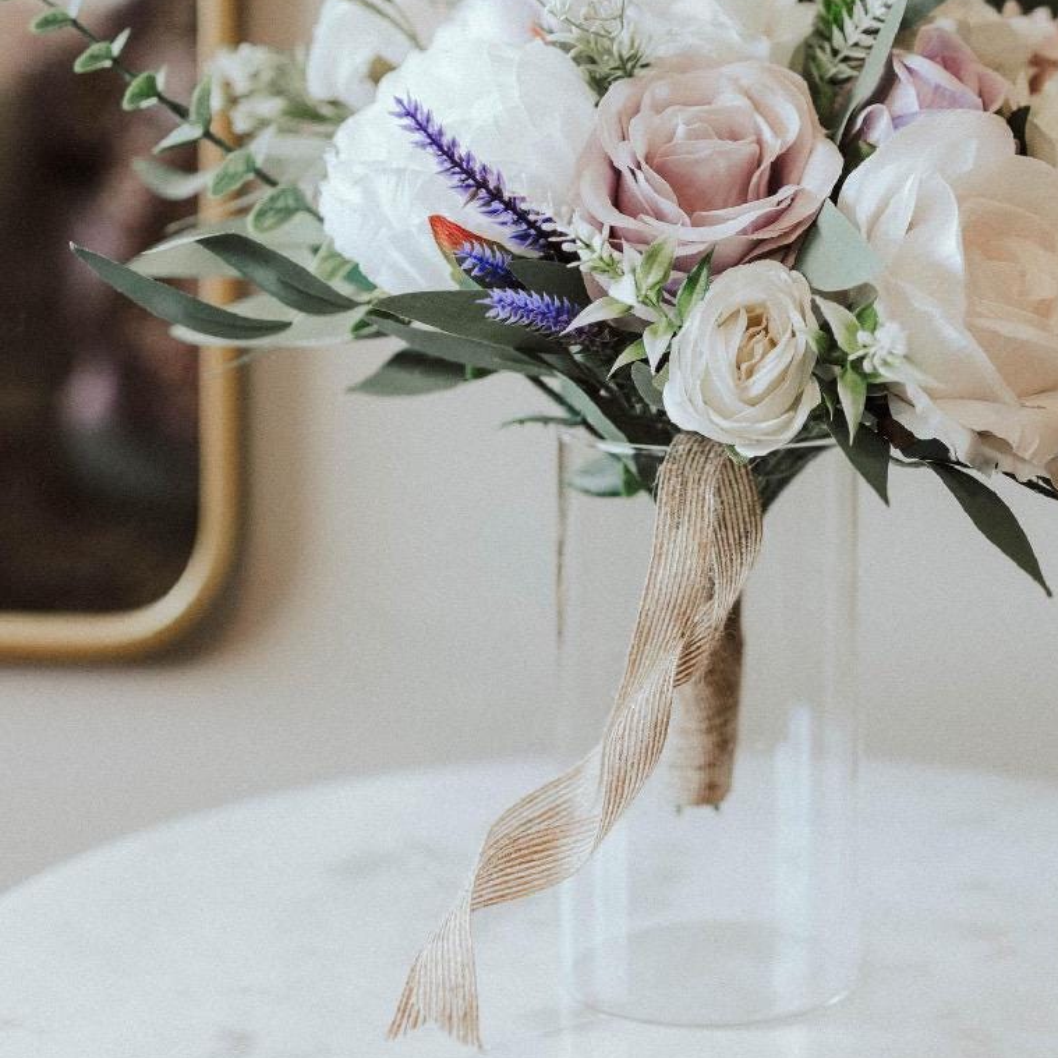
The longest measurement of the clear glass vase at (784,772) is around 0.18 meters.
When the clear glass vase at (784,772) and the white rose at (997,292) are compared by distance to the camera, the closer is the white rose.
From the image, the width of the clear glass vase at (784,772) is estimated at 0.09 meters.
